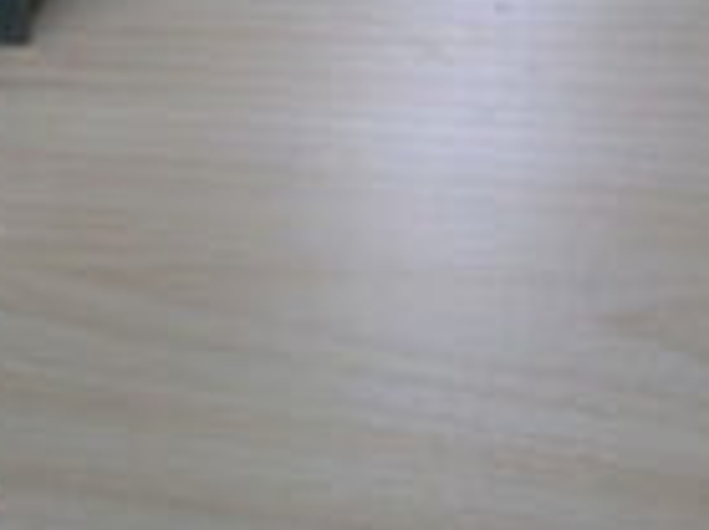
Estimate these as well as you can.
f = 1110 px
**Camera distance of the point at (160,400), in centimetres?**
I'd estimate 17.9 cm.

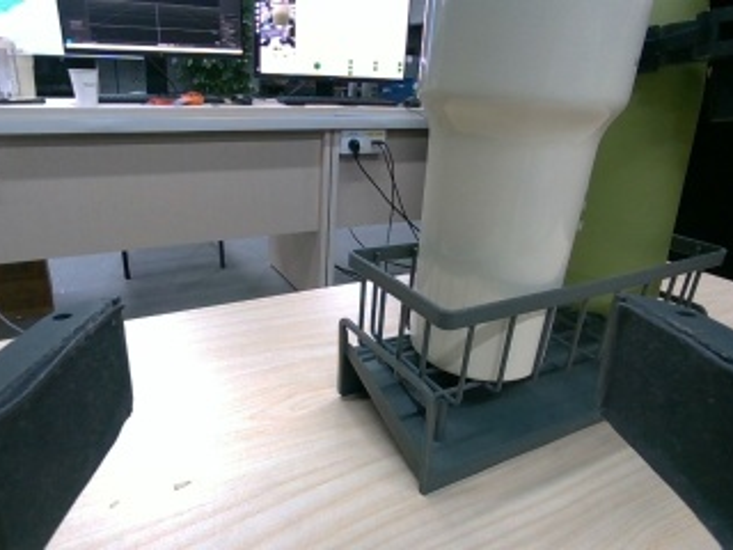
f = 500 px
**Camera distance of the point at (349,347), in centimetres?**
I'd estimate 31.3 cm.

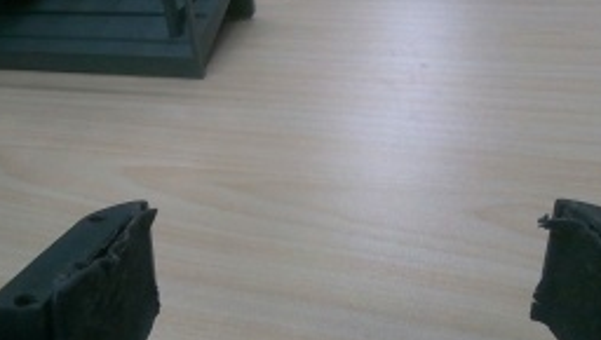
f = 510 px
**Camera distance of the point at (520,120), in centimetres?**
I'd estimate 23.2 cm.

